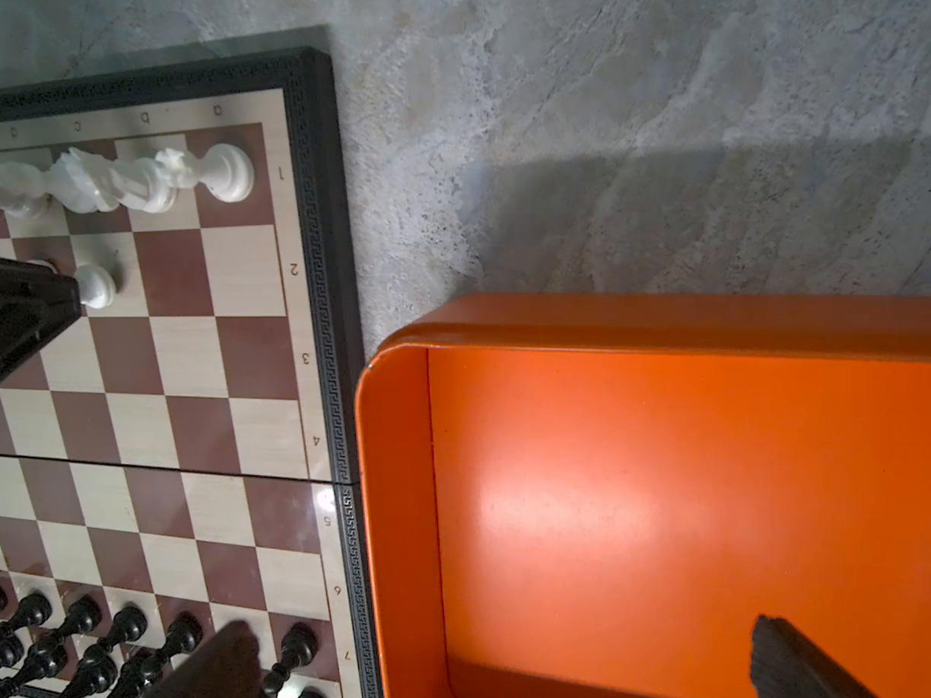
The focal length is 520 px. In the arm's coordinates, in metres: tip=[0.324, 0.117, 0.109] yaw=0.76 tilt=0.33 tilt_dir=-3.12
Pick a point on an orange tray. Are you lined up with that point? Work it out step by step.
Orange tray: pixel (914, 474)
Where the gripper would land: (563, 434)
Offset right in the picture ≈ 0.111 m
Offset up in the picture ≈ -0.004 m
Picture right, in the arm's axes = (cos(yaw), sin(yaw)) = (cos(0.76), sin(0.76)) = (0.725, 0.689)
Picture up, in the arm's axes = (-sin(yaw), cos(yaw)) = (-0.689, 0.725)
Move = offset right * picture right + offset up * picture up = 0.111 * (0.725, 0.689) + (-0.004) * (-0.689, 0.725) = (0.083, 0.074) m
Target = tip + move = (0.324, 0.117) + (0.083, 0.074) = (0.407, 0.191) m
Length of the move = sqrt(0.083^2 + 0.074^2) = 0.111 m
Lined up (within 0.02 m)? 0.111 >= 0.02, so no
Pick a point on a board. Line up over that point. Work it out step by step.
Board: pixel (148, 474)
Where the gripper would land: (563, 434)
Offset right in the picture ≈ -0.180 m
Offset up in the picture ≈ -0.030 m
Picture right, in the arm's axes = (cos(yaw), sin(yaw)) = (cos(0.76), sin(0.76)) = (0.725, 0.689)
Picture up, in the arm's axes = (-sin(yaw), cos(yaw)) = (-0.689, 0.725)
Move = offset right * picture right + offset up * picture up = -0.180 * (0.725, 0.689) + (-0.030) * (-0.689, 0.725) = (-0.110, -0.146) m
Target = tip + move = (0.324, 0.117) + (-0.110, -0.146) = (0.214, -0.029) m
Length of the move = sqrt((-0.110)^2 + (-0.146)^2) = 0.183 m
Lined up to begin with (within 0.02 m)? 0.183 >= 0.02, so no
